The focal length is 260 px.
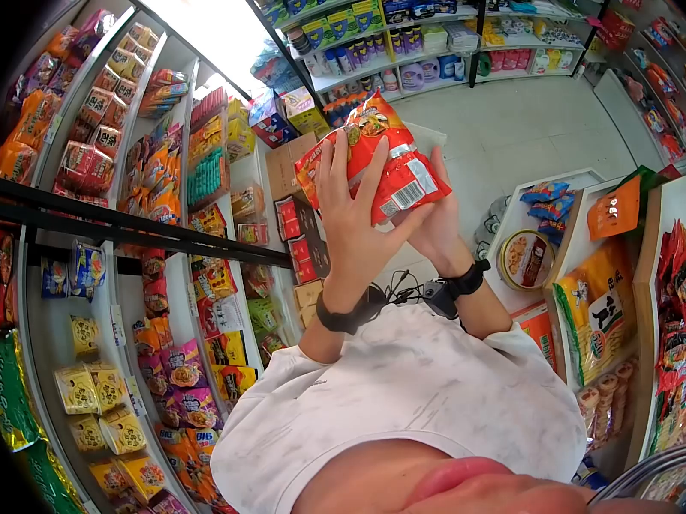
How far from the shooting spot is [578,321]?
1.600 ft

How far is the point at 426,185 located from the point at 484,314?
0.732ft

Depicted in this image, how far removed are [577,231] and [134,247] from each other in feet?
4.949

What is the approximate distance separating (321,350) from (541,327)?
824mm

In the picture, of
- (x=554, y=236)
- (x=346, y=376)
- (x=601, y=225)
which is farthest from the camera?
(x=554, y=236)

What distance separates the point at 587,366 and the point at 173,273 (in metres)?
1.363

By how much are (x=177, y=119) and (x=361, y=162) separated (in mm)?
1145

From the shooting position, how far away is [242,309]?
1.025 m

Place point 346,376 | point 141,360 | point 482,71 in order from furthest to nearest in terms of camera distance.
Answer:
point 482,71, point 141,360, point 346,376

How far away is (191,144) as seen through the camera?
1173 mm

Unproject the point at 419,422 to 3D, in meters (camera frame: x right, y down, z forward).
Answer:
(0.064, 0.147, 0.192)

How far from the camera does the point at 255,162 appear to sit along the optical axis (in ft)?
4.702

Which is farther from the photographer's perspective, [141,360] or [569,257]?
[141,360]

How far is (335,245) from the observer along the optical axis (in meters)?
0.308

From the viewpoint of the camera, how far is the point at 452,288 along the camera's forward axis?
1.136 ft

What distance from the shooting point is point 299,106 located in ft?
5.112

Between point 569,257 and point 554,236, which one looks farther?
point 554,236

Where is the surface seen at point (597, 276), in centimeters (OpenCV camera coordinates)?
(74.3, 5.4, 50.0)

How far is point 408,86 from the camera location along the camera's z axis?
5.226 ft

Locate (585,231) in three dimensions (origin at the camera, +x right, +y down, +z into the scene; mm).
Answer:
(758, -89, 563)

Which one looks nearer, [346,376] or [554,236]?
[346,376]

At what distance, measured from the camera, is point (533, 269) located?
2.822ft

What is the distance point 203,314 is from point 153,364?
349mm
